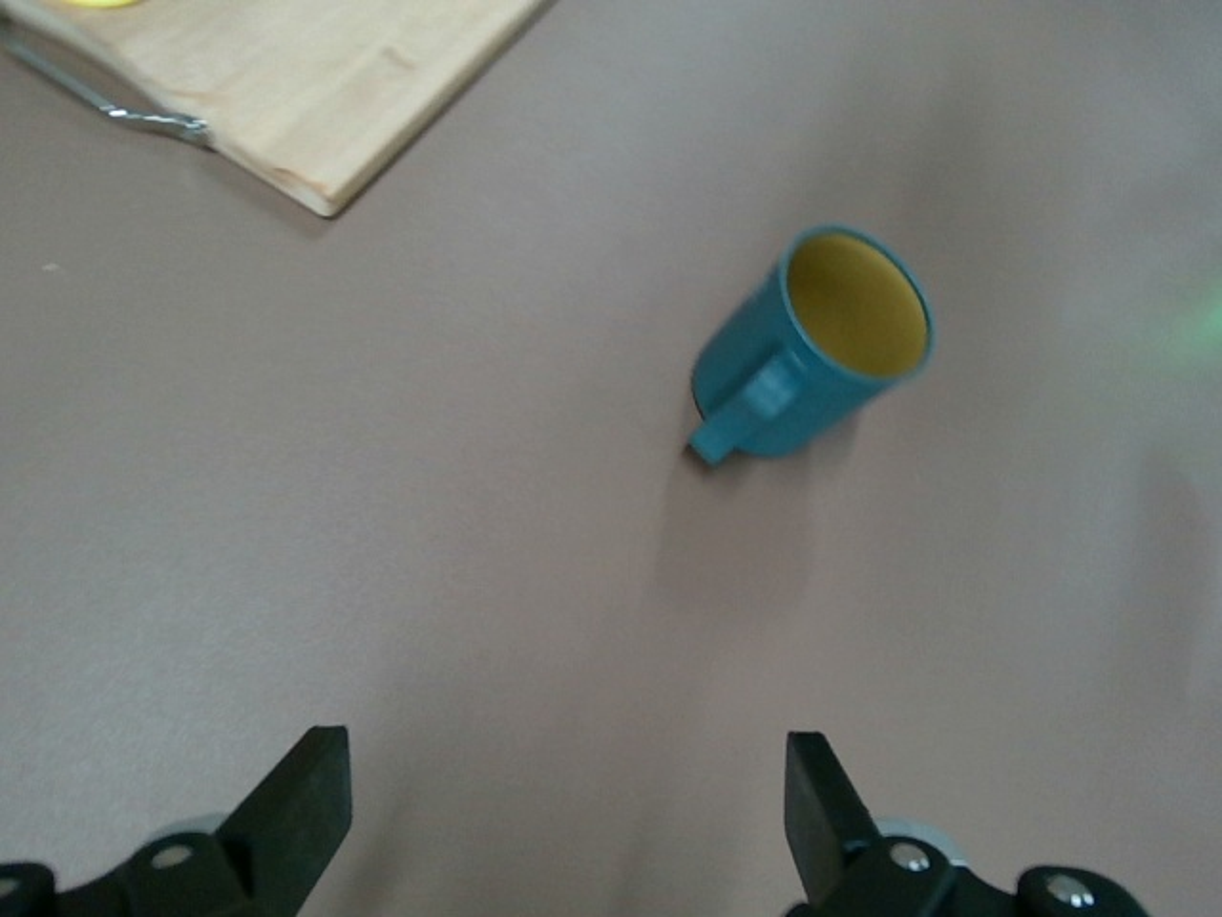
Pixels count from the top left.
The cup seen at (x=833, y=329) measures 69 mm across.
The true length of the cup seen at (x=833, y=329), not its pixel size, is 116 mm.
